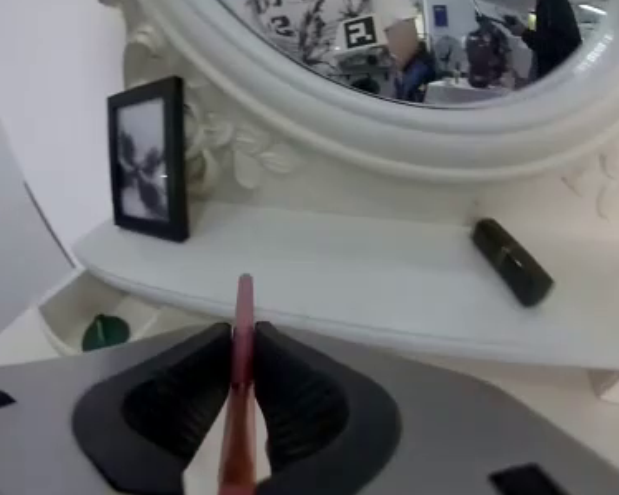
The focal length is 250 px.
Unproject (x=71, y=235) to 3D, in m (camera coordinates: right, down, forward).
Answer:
(-0.838, -0.006, 0.646)

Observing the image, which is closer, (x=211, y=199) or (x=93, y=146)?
(x=211, y=199)

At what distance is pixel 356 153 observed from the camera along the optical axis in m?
0.189

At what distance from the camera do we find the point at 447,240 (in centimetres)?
21.0

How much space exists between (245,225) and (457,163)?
0.189 meters

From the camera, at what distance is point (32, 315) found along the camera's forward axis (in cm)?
22.8

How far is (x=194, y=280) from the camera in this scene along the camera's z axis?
0.183 meters

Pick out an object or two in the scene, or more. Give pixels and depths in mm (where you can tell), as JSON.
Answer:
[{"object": "drawer", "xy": [58, 318], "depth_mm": 188}, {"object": "thin pink pencil", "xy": [237, 427]}]

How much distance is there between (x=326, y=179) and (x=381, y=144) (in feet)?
0.201

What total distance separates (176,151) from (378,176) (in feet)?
0.586

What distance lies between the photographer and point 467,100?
174 millimetres

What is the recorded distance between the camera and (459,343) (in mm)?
143

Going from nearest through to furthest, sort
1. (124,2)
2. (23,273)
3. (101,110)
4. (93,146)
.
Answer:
1. (124,2)
2. (101,110)
3. (93,146)
4. (23,273)

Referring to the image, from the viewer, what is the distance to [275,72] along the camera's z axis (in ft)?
0.518

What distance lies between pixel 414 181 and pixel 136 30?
0.977 ft

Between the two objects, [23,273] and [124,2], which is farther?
[23,273]

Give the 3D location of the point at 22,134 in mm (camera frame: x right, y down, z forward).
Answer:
(-864, -315, 392)

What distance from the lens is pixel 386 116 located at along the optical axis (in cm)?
16.7
